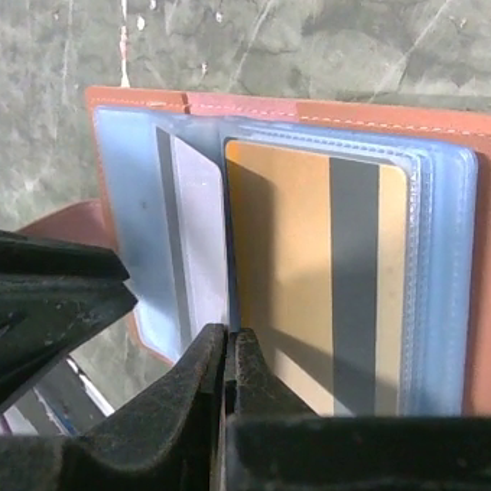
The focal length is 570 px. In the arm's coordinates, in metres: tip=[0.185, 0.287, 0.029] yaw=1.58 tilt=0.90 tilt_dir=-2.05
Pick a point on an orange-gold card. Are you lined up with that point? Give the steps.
Orange-gold card: pixel (285, 257)
Where the gripper would land if lowered straight down: (265, 319)
Error right in the image ≈ 0.007 m
Error up in the image ≈ 0.021 m
Image right, in the arm's axes = (cos(yaw), sin(yaw)) = (cos(1.58), sin(1.58)) = (-0.009, 1.000)
Image up, in the arm's axes = (-sin(yaw), cos(yaw)) = (-1.000, -0.009)
Move = error right * image right + error up * image up = 0.007 * (-0.009, 1.000) + 0.021 * (-1.000, -0.009) = (-0.021, 0.007) m
Goal = tip + move = (0.185, 0.287) + (-0.021, 0.007) = (0.164, 0.294) m
Distance to move = sqrt((-0.021)^2 + 0.007^2) = 0.022 m
Lined up (within 0.02 m)? 0.022 >= 0.02, so no
